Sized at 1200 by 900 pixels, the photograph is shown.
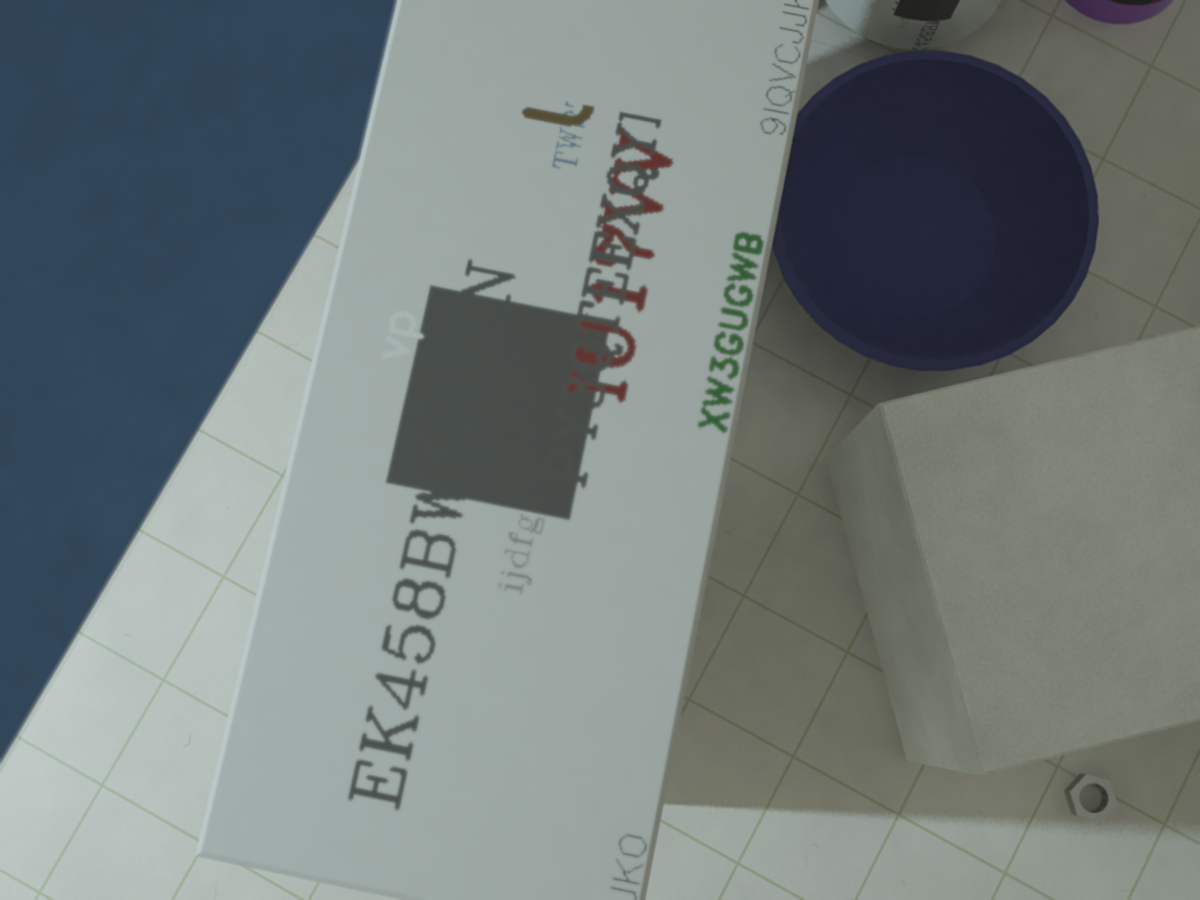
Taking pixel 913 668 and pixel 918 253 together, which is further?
pixel 918 253

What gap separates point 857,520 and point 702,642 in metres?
0.063

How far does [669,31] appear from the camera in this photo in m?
0.221

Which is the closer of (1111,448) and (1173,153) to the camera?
(1111,448)

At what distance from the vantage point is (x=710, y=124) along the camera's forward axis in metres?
0.219

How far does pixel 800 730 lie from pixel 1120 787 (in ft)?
0.328

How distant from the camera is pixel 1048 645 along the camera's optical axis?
403mm

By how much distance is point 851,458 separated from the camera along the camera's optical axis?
1.528 ft

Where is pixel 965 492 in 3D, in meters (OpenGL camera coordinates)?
(0.094, -0.011, -0.408)

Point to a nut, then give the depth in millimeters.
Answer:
[1105, 797], 488 millimeters

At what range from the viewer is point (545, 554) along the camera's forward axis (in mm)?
210

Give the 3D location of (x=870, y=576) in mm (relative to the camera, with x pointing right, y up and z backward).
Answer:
(81, -38, -480)

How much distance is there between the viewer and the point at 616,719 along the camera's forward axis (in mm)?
207

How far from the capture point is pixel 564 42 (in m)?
0.221

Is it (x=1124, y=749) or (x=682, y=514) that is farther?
(x=1124, y=749)

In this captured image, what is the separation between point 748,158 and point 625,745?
0.265ft

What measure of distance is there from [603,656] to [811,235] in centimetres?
32.4

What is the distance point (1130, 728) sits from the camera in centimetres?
39.9
